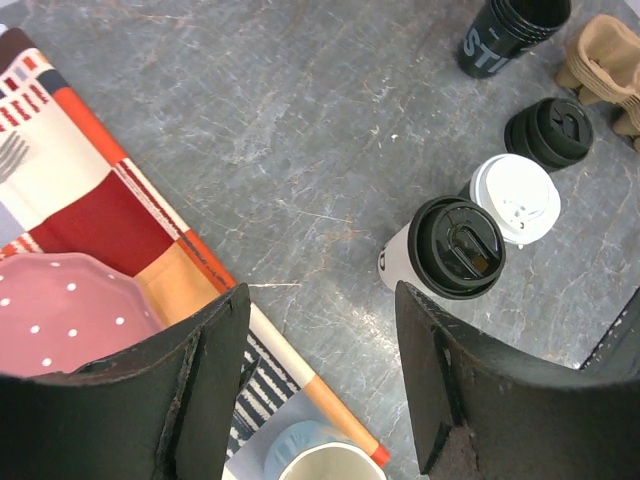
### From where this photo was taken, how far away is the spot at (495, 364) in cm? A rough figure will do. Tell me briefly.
Looks like 7 centimeters.

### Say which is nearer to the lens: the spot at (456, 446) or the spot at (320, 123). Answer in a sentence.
The spot at (456, 446) is closer.

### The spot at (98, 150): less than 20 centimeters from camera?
No.

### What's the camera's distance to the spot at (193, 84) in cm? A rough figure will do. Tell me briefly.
Looks like 42 centimeters.

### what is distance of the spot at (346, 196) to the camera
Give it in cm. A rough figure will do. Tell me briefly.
Somewhere near 44 centimeters.

